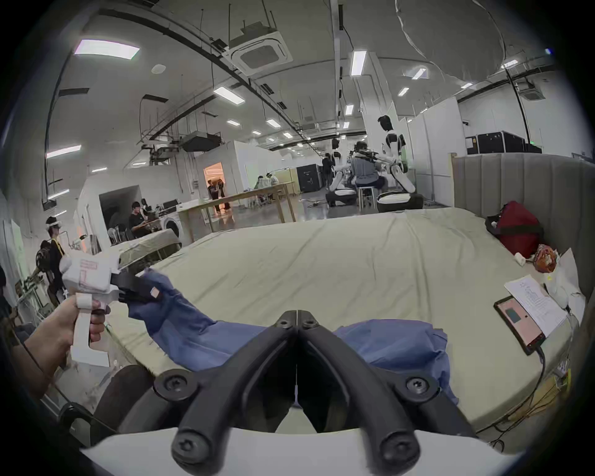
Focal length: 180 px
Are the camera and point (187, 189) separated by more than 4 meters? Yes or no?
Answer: Yes
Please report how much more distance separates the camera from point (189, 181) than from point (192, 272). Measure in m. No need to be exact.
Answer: 6.18
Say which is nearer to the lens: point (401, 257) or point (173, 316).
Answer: point (173, 316)
